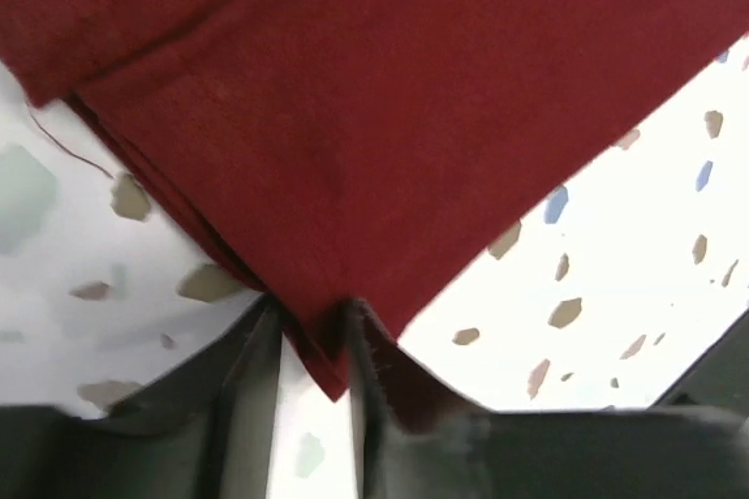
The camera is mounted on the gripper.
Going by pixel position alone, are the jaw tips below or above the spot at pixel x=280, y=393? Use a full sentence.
In the frame, the jaw tips are above the spot at pixel x=280, y=393.
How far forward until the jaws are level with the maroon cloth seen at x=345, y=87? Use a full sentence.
Measured along the approach axis, the fingertips are short of the maroon cloth seen at x=345, y=87 by 0.035 m.
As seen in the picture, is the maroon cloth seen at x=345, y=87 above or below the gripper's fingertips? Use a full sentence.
In the picture, the maroon cloth seen at x=345, y=87 is above the gripper's fingertips.
